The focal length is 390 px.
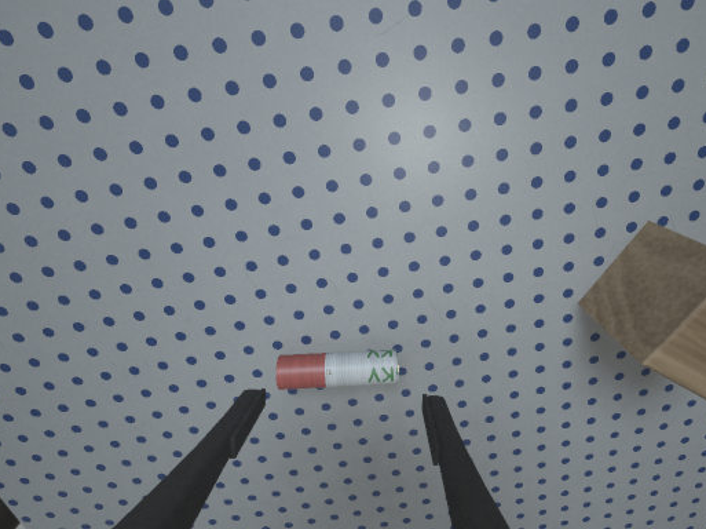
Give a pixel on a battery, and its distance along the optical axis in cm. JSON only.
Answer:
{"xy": [336, 369], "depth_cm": 20.9}

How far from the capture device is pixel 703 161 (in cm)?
17.7

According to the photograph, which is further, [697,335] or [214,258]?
[214,258]

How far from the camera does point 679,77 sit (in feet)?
0.534

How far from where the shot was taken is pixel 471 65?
0.163 meters

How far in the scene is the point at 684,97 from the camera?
166mm

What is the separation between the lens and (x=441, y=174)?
182 millimetres

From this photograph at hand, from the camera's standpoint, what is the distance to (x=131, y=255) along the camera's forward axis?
0.662ft

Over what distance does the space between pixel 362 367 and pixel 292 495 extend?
12.8cm

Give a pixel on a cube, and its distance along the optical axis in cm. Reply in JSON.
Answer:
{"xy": [698, 314], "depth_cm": 14.8}

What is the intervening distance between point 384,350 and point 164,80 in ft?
0.545

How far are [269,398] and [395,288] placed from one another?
0.103 metres

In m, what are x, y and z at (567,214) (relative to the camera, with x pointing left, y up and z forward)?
(-0.110, 0.025, 0.189)

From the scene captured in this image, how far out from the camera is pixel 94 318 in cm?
21.7

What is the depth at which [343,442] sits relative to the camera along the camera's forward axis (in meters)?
0.252

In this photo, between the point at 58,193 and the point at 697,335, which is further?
the point at 58,193

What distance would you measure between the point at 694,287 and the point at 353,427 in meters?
0.195

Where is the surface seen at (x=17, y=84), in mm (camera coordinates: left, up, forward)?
(139, 75, 171)
